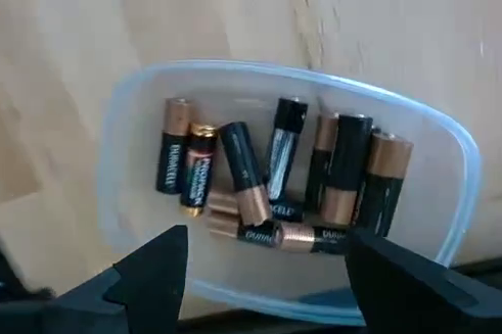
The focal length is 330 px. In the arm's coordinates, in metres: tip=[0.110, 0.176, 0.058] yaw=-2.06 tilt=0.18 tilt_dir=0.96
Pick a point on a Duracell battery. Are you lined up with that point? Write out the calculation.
Duracell battery: pixel (249, 189)
Spot straight below the gripper: (285, 182)
Error right in the picture ≈ -0.016 m
Error up in the picture ≈ -0.003 m
Picture right, in the arm's axes = (cos(yaw), sin(yaw)) = (cos(-2.06), sin(-2.06)) = (-0.470, -0.883)
Picture up, in the arm's axes = (-sin(yaw), cos(yaw)) = (0.883, -0.470)
Move = error right * picture right + error up * picture up = -0.016 * (-0.470, -0.883) + (-0.003) * (0.883, -0.470) = (0.005, 0.016) m
Goal = tip + move = (0.110, 0.176) + (0.005, 0.016) = (0.115, 0.192) m
Distance to move = sqrt(0.005^2 + 0.016^2) = 0.017 m
Lined up (within 0.02 m)? 0.017 < 0.02, so yes
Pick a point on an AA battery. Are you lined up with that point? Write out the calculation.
AA battery: pixel (179, 108)
Spot straight below the gripper: (285, 182)
Error right in the picture ≈ -0.053 m
Error up in the picture ≈ 0.034 m
Picture right, in the arm's axes = (cos(yaw), sin(yaw)) = (cos(-2.06), sin(-2.06)) = (-0.470, -0.883)
Picture up, in the arm's axes = (-sin(yaw), cos(yaw)) = (0.883, -0.470)
Move = error right * picture right + error up * picture up = -0.053 * (-0.470, -0.883) + 0.034 * (0.883, -0.470) = (0.055, 0.031) m
Goal = tip + move = (0.110, 0.176) + (0.055, 0.031) = (0.165, 0.207) m
Distance to move = sqrt(0.055^2 + 0.031^2) = 0.063 m
Lined up (within 0.02 m)? 0.063 >= 0.02, so no
